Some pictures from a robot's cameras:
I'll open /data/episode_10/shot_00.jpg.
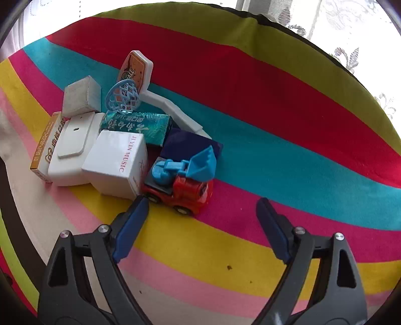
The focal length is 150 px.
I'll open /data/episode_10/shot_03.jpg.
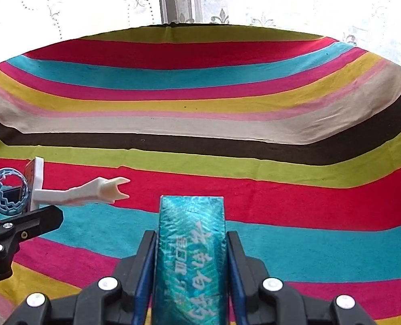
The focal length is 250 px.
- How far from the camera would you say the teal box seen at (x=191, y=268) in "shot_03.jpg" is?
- ~9.2 centimeters
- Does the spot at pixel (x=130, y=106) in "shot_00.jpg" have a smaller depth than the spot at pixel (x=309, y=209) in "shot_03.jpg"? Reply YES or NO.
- YES
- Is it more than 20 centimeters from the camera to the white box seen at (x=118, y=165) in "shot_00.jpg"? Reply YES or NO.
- NO
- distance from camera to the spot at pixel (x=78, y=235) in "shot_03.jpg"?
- ~23.9 centimeters
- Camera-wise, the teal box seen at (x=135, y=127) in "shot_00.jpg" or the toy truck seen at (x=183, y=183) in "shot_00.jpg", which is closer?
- the toy truck
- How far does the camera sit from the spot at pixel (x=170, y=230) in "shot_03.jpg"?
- ~10.2 centimeters
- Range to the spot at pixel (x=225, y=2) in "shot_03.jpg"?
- ~48.8 centimeters
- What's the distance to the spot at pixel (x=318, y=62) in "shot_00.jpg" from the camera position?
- ~10.0 centimeters
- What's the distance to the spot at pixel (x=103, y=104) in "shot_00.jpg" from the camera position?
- ~14.8 centimeters
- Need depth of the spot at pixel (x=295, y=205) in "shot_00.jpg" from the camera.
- ~12.1 centimeters
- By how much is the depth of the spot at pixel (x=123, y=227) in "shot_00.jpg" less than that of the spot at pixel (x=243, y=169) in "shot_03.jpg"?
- 24.3 centimeters
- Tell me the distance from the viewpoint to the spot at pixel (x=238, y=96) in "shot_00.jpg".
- ~13.6 centimeters
